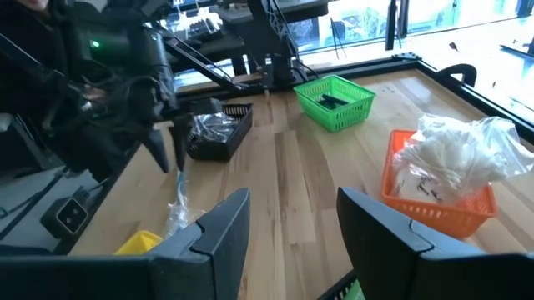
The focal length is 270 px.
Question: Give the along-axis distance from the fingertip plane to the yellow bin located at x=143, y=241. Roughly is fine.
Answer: 16 cm

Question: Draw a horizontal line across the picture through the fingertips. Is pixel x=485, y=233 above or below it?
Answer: below

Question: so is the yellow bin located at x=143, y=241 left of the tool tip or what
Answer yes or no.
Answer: yes

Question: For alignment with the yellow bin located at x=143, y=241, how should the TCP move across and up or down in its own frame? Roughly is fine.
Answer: left 16 cm; down 16 cm

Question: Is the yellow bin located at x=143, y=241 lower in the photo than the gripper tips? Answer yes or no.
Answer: yes

